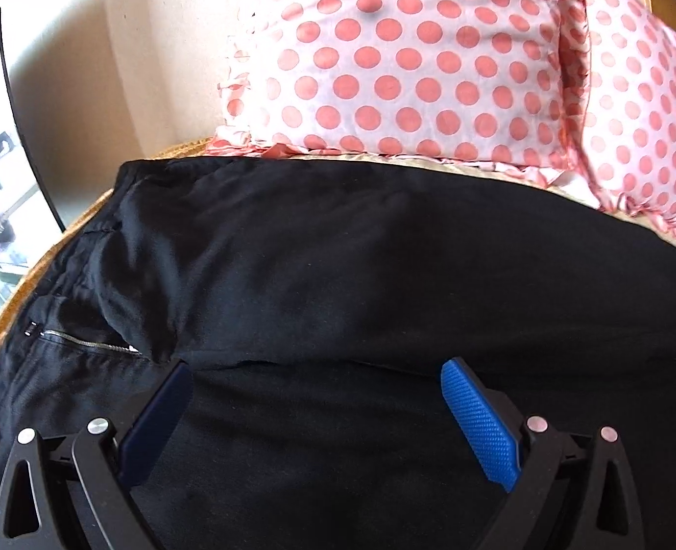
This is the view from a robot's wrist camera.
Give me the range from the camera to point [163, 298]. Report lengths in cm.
About 17.1cm.
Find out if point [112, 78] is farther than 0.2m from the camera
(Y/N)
Y
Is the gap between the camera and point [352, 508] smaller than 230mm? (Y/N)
Y
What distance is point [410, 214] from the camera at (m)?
I'd estimate 0.216m.
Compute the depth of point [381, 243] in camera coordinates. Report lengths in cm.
The camera is 18.8cm from point [381, 243].
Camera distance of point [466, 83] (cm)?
That's 26.2cm.
